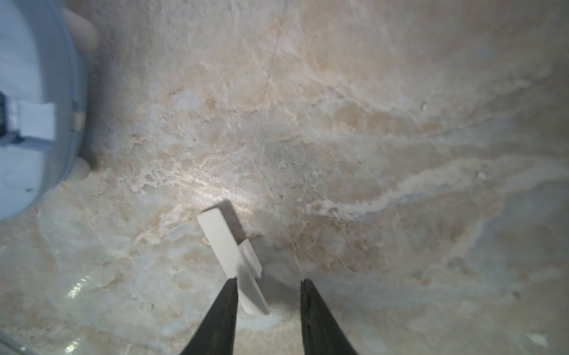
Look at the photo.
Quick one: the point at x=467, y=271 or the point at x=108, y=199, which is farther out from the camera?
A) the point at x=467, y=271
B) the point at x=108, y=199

B

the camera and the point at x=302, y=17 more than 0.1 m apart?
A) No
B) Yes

A

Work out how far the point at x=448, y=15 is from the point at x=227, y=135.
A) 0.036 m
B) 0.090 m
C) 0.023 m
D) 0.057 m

B

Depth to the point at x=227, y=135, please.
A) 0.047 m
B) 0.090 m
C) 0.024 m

B

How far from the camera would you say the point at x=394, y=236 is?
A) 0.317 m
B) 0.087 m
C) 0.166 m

B

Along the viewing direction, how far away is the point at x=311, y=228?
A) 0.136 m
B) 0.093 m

B

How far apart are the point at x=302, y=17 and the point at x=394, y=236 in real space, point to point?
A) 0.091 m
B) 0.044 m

A

